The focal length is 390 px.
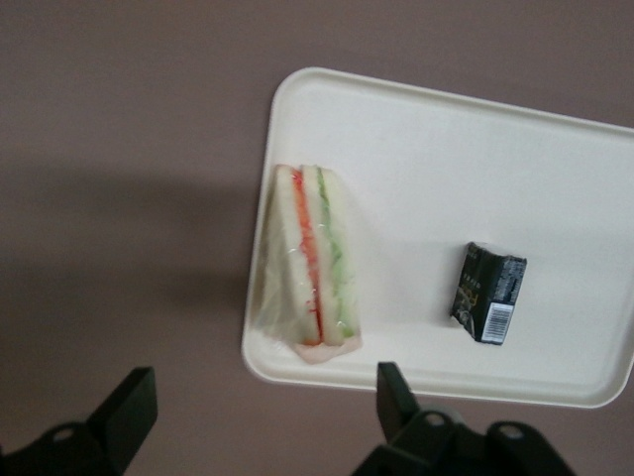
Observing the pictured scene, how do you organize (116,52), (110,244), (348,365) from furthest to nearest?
(348,365) → (110,244) → (116,52)

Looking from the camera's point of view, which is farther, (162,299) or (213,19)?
(162,299)

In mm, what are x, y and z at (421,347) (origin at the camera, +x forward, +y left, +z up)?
(365, -97, -99)

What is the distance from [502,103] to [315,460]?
37.7 cm

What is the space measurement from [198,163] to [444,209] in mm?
215

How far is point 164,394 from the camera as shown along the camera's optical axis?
35.5 cm

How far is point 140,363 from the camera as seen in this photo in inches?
13.65

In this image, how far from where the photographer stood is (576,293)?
0.368 metres

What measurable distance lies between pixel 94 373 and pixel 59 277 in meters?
0.092

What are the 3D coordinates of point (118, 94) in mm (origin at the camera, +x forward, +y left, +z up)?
(302, 159, 117)

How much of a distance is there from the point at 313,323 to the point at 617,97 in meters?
0.330

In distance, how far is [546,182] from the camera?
34.4 cm

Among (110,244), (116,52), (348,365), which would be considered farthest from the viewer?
(348,365)

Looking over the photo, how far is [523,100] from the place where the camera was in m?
0.329

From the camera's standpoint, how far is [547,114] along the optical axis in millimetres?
327

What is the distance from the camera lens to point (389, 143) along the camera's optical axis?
326 mm

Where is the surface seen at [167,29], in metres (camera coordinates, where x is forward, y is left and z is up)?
(0.296, 0.118, 0.166)

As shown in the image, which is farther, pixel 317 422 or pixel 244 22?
pixel 317 422

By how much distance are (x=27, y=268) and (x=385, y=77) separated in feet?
1.114

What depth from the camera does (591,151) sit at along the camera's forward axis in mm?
342

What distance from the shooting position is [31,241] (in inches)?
12.50

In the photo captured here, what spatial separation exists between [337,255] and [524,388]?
255 millimetres

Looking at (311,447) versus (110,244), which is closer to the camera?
(110,244)
